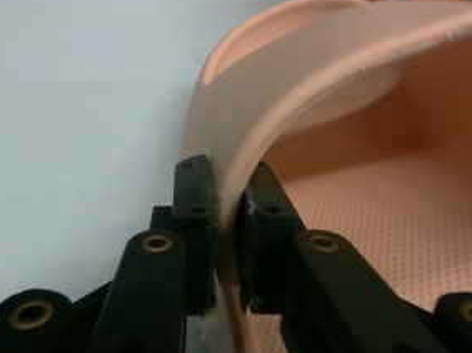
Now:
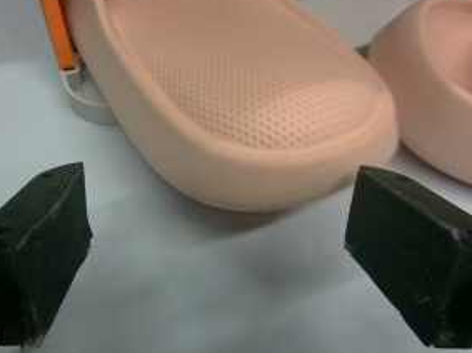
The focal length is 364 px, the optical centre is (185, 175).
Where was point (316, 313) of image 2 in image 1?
out of view
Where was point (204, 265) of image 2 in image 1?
out of view
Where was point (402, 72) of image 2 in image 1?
out of view
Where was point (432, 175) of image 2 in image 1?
out of view
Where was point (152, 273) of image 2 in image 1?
out of view
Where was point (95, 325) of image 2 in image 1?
out of view
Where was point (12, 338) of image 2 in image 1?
on the gripper
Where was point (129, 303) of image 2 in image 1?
out of view
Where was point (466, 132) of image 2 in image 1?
out of view
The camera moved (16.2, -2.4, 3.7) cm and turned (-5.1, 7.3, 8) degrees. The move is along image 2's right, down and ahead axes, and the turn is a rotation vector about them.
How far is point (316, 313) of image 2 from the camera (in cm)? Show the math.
Match in image 1: out of view, so can't triangulate
Estimated depth ≈ 11.5 cm
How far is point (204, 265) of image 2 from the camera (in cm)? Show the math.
Match in image 1: out of view, so can't triangulate
Estimated depth ≈ 12.4 cm
